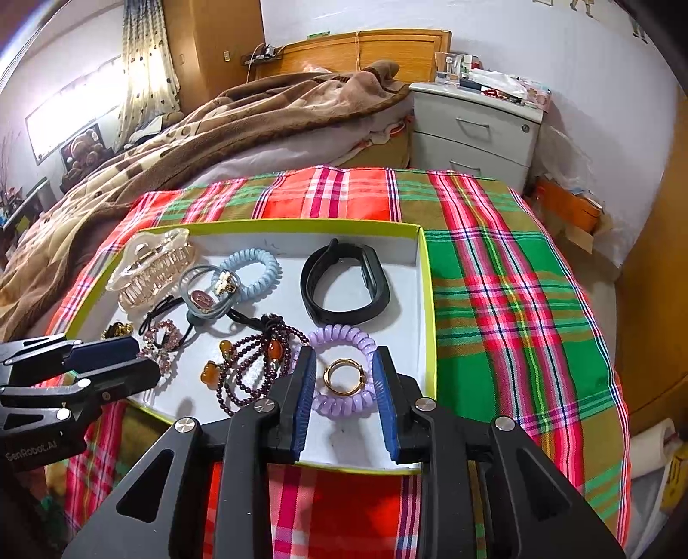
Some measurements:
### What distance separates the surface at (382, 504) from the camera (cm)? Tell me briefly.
9.3 cm or so.

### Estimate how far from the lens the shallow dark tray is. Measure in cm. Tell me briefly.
I don't see any shallow dark tray in this image.

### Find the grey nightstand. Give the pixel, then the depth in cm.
(477, 124), 55.6 cm

